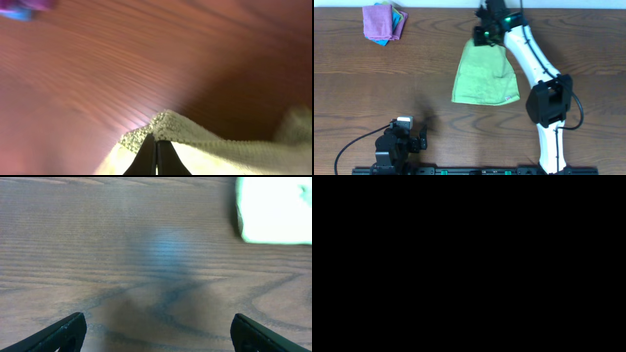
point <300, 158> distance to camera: 16.9 cm
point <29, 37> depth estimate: 34.6 cm
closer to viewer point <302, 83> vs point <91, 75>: Point <302, 83>
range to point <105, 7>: 26.9 cm
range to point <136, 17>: 24.7 cm
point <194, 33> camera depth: 21.5 cm
